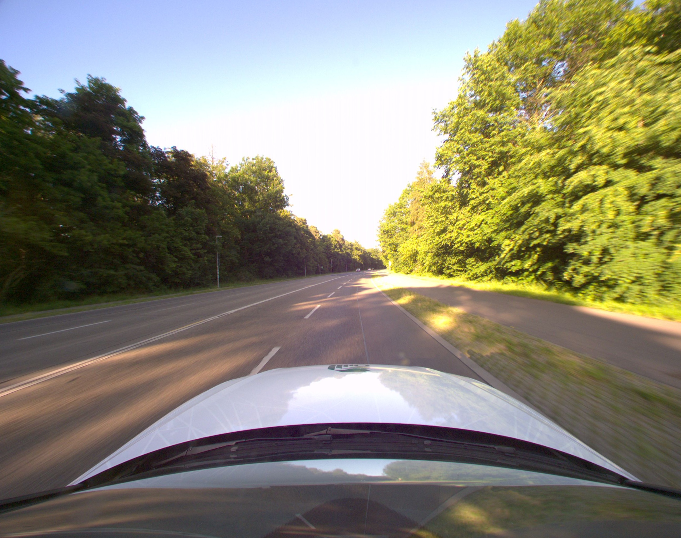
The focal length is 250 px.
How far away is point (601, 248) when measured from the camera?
8417 millimetres

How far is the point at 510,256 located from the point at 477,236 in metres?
3.82

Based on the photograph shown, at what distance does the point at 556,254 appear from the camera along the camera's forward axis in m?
11.8

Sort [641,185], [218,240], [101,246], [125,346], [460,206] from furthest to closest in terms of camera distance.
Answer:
[218,240] > [460,206] > [101,246] > [641,185] > [125,346]

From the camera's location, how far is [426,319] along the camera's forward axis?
7.49 meters

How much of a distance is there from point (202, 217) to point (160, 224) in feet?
14.1

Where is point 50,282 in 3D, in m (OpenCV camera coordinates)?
(-16.47, 0.83, 14.24)

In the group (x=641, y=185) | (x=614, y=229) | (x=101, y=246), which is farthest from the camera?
(x=101, y=246)

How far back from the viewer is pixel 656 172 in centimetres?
734

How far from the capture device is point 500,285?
1492 cm

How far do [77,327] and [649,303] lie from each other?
1638 centimetres

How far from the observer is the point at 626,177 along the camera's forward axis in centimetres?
813

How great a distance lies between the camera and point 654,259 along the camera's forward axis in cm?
742

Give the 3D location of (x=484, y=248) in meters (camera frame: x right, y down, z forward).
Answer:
(10.75, -1.45, 19.75)

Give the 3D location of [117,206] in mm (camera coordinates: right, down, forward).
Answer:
(-12986, -3447, 14552)

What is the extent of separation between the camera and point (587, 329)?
565cm

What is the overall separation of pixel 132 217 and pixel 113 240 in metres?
3.59

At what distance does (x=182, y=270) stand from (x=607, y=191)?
25.5m

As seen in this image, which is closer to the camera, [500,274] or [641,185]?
[641,185]

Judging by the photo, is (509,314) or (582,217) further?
(582,217)

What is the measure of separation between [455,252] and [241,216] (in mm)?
31201

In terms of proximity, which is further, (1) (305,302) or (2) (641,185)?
(1) (305,302)

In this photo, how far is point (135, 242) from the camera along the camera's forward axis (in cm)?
1676
